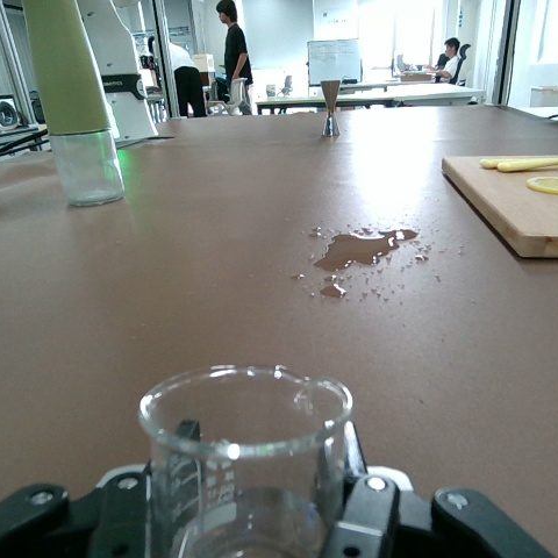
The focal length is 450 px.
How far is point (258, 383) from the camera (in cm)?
20.9
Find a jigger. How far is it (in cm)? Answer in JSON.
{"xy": [330, 87], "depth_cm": 100.2}
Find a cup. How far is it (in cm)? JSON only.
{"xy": [224, 430], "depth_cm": 18.5}
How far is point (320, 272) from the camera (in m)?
0.325
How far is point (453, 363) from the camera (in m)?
0.216
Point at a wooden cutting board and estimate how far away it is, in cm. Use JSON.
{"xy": [544, 226], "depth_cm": 33.6}
